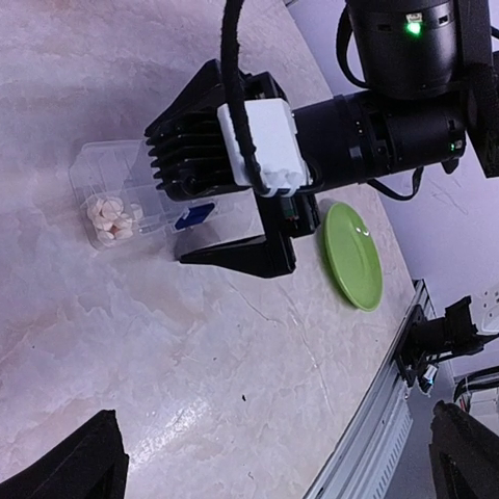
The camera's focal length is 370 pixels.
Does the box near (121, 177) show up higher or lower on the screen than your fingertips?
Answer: higher
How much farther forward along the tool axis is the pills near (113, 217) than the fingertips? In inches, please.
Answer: 5.2 in
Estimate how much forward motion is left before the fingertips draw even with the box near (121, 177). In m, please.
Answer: 0.180 m
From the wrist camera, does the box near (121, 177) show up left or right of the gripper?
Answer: left
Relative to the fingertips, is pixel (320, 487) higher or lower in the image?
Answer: lower
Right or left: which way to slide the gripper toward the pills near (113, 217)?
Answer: left
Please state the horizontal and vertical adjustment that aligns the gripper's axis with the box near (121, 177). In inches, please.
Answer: left by 4.3 in, up by 1.0 in
